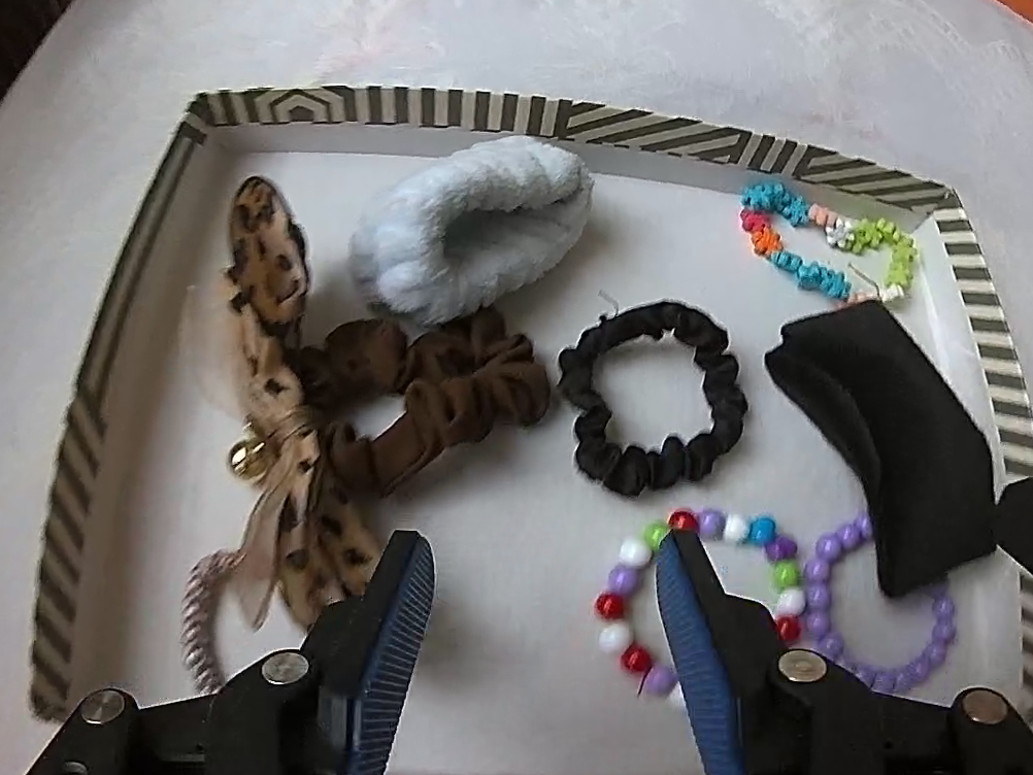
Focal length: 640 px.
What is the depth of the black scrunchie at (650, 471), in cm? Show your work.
Actual span: about 5.9 cm
Edges: (632, 308), (674, 487)
Apparent span = sqrt((674 - 632)^2 + (487 - 308)^2) = 184 px
Distance from the camera = focal length * actual span / apparent span = 640 * 5.9 / 184 = 20.5 cm
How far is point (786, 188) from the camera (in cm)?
24.9
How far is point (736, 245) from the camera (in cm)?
24.4
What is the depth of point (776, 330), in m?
0.230
